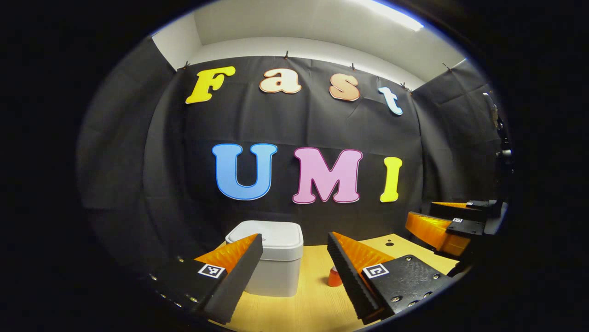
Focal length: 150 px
In this picture, how far from the camera is the white bin seen at (274,263) (m)? A rough figure will do. Answer: 0.29
From where the camera sits, does the spot at (342,143) lie nearer than the red pop can seen at (333,278)? Answer yes or no. Answer: No
Estimate the distance from the camera to the spot at (361,209). Measure in m. A rough figure will do. Answer: 0.74
